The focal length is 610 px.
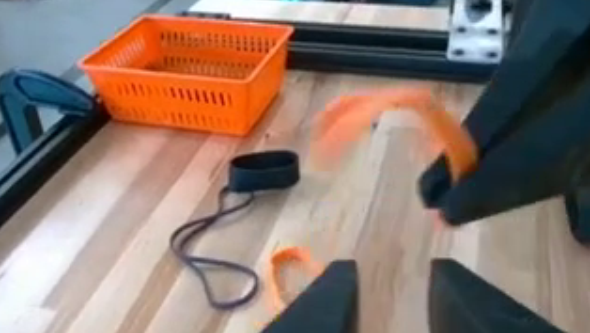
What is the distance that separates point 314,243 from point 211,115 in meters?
0.161

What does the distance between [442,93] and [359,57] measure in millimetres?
89

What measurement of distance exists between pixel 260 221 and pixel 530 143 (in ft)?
0.979

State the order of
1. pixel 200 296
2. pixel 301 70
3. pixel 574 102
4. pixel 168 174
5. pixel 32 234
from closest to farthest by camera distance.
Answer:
pixel 574 102, pixel 200 296, pixel 32 234, pixel 168 174, pixel 301 70

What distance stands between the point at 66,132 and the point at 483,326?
47.6 centimetres

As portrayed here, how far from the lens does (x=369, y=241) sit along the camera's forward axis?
1.284ft

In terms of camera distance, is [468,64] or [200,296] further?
[468,64]

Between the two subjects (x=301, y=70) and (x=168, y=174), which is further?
(x=301, y=70)

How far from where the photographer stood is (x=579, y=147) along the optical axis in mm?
131

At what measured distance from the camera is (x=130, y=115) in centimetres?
52.8

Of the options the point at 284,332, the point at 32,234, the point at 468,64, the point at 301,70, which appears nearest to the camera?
the point at 284,332

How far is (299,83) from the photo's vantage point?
1.901 feet

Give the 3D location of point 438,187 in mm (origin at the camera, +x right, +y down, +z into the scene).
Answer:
(33, 5, 137)

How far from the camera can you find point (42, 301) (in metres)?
0.370

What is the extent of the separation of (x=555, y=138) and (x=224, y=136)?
0.396m

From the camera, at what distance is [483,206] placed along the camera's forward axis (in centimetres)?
13.6

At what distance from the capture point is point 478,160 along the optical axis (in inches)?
5.33

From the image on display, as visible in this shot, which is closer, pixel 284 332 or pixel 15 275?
pixel 284 332

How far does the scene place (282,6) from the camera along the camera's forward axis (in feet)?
2.408

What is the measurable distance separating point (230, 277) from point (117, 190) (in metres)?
0.132

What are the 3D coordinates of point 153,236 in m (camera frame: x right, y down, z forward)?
(-0.094, 0.047, 0.413)

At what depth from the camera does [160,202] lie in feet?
1.452

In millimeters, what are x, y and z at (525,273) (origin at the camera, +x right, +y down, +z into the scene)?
(139, 65, 356)
